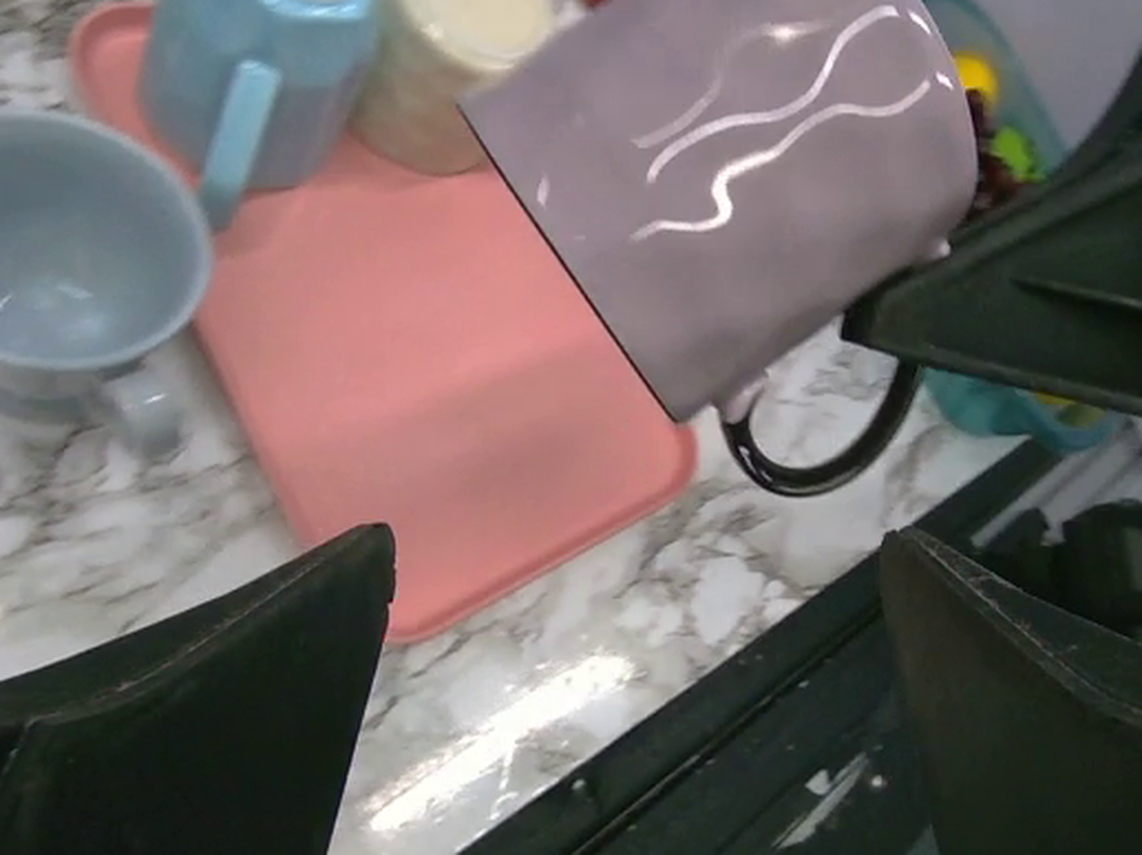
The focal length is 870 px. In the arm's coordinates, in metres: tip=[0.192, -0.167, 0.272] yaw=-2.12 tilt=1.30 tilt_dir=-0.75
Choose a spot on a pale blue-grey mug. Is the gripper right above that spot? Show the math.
Pale blue-grey mug: at (82, 235)
Going straight down, the gripper lands at: (288, 669)
Gap right in the image ≈ -0.101 m
Gap up in the image ≈ 0.136 m
Image right, in the arm's axes = (cos(yaw), sin(yaw)) = (cos(-2.12), sin(-2.12)) = (-0.522, -0.853)
Image up, in the arm's axes = (-sin(yaw), cos(yaw)) = (0.853, -0.522)
Move = gap right × image right + gap up × image up = -0.101 × (-0.522, -0.853) + 0.136 × (0.853, -0.522) = (0.169, 0.015) m
New position = tip + move = (0.192, -0.167) + (0.169, 0.015) = (0.361, -0.152) m
Length of the move = √(0.169² + 0.015²) = 0.170 m
Lined up (within 0.02 m)? 0.170 ≥ 0.02, so no
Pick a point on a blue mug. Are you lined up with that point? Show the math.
Blue mug: at (259, 56)
Going straight down, the gripper lands at: (288, 669)
Gap right in the image ≈ -0.062 m
Gap up in the image ≈ 0.212 m
Image right, in the arm's axes = (cos(yaw), sin(yaw)) = (cos(-2.12), sin(-2.12)) = (-0.522, -0.853)
Image up, in the arm's axes = (-sin(yaw), cos(yaw)) = (0.853, -0.522)
Move = gap right × image right + gap up × image up = -0.062 × (-0.522, -0.853) + 0.212 × (0.853, -0.522) = (0.213, -0.058) m
New position = tip + move = (0.192, -0.167) + (0.213, -0.058) = (0.405, -0.225) m
Length of the move = √(0.213² + (-0.058)²) = 0.221 m
Lined up (within 0.02 m)? 0.221 ≥ 0.02, so no
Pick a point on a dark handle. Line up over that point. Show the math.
Dark handle: at (794, 482)
Going straight down, the gripper lands at: (288, 669)
Gap right in the image ≈ 0.067 m
Gap up in the image ≈ 0.030 m
Image right, in the arm's axes = (cos(yaw), sin(yaw)) = (cos(-2.12), sin(-2.12)) = (-0.522, -0.853)
Image up, in the arm's axes = (-sin(yaw), cos(yaw)) = (0.853, -0.522)
Move = gap right × image right + gap up × image up = 0.067 × (-0.522, -0.853) + 0.030 × (0.853, -0.522) = (-0.009, -0.073) m
New position = tip + move = (0.192, -0.167) + (-0.009, -0.073) = (0.183, -0.240) m
Length of the move = √((-0.009)² + (-0.073)²) = 0.074 m
Lined up before moving (within 0.02 m)? 0.074 ≥ 0.02, so no
